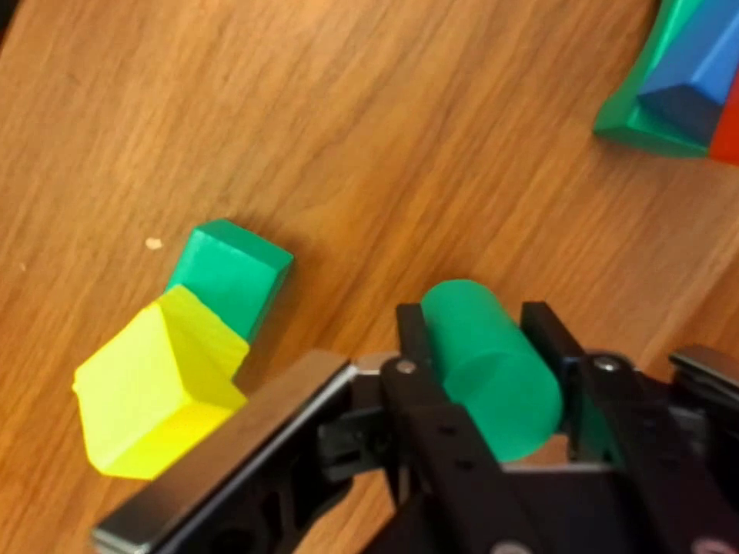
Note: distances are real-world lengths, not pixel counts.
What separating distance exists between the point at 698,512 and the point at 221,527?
67 mm

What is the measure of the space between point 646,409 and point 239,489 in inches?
2.83

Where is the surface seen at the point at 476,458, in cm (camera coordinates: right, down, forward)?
(1.7, 2.8, 8.6)

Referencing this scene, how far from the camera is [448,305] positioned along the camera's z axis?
16.3 cm

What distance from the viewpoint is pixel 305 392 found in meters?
0.115

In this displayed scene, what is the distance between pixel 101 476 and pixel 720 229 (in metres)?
0.235

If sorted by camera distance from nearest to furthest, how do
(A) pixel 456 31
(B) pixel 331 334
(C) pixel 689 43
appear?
(C) pixel 689 43 → (A) pixel 456 31 → (B) pixel 331 334

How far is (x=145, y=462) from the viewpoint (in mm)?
130

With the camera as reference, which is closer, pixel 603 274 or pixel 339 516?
pixel 603 274

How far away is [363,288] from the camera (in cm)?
19.3

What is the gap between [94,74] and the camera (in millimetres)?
186

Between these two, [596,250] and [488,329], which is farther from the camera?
[596,250]

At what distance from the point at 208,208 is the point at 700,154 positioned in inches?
5.81

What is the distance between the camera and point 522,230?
0.607 ft

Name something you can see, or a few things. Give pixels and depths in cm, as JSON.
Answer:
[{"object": "green cylinder", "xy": [493, 369], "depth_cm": 13.3}]

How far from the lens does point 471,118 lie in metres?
0.179

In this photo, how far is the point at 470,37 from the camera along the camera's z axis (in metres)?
0.174

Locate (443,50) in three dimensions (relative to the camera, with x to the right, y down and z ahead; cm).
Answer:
(2.3, -7.1, 17.5)
